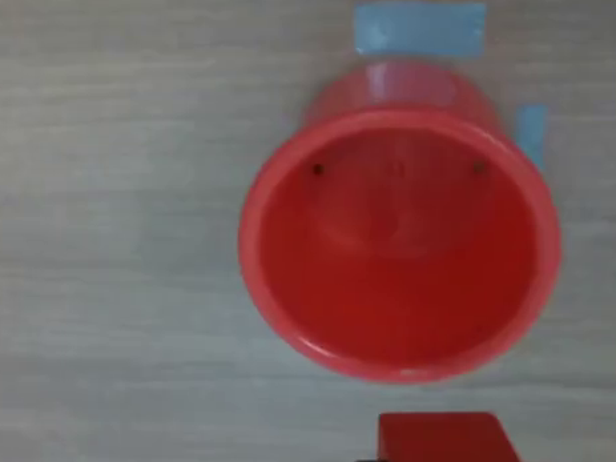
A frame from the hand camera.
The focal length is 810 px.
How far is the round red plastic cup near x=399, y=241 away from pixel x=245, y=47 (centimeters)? ~9.3 cm.
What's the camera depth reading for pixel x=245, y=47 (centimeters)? ~29.3 cm.
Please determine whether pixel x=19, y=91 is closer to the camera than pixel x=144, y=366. Yep.
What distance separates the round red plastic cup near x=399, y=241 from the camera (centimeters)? ~31.3 cm.
